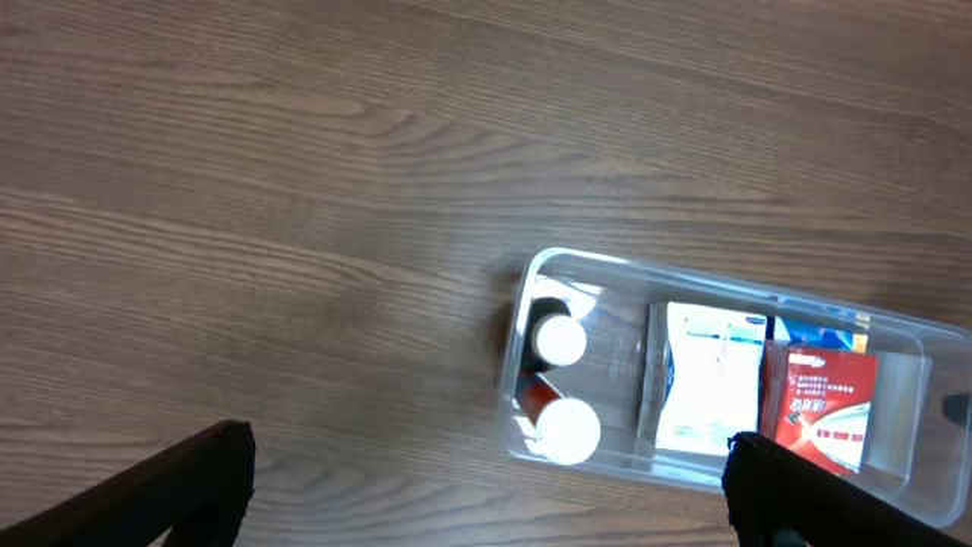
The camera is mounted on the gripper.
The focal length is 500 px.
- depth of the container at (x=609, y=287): 40.5 centimeters.
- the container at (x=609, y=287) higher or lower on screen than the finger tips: Higher.
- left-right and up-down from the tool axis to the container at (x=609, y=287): Right: 9.9 centimeters, down: 11.6 centimeters.
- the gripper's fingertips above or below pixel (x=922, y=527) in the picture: Above.
